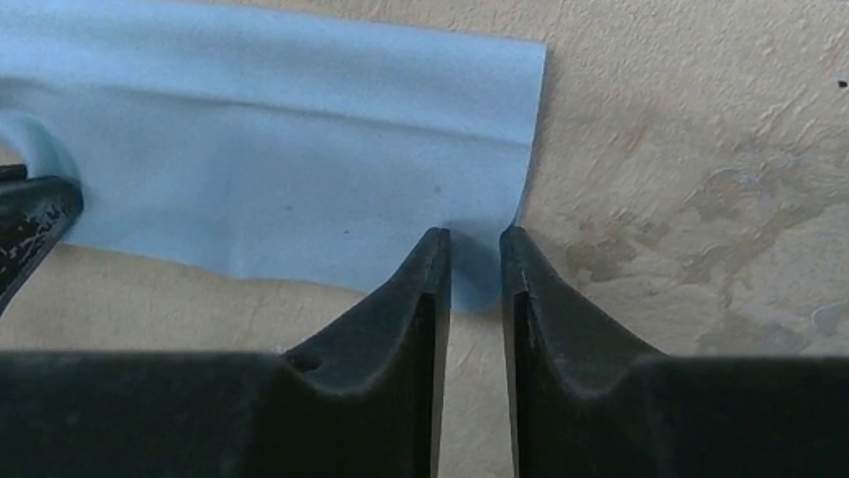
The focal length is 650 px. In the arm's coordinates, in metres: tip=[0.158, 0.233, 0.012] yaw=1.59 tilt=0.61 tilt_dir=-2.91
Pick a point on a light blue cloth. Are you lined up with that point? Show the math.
Light blue cloth: at (245, 142)
Spot straight below the gripper: (476, 239)
Gap right in the image ≈ -0.055 m
Gap up in the image ≈ 0.022 m
Image right, in the arm's axes = (cos(yaw), sin(yaw)) = (cos(1.59), sin(1.59)) = (-0.019, 1.000)
Image up, in the arm's axes = (-sin(yaw), cos(yaw)) = (-1.000, -0.019)
Move = gap right × image right + gap up × image up = -0.055 × (-0.019, 1.000) + 0.022 × (-1.000, -0.019) = (-0.021, -0.055) m
Target = tip + move = (0.158, 0.233) + (-0.021, -0.055) = (0.137, 0.178) m
Distance to move = √((-0.021)² + (-0.055)²) = 0.059 m
Lined up (within 0.02 m)? 0.059 ≥ 0.02, so no
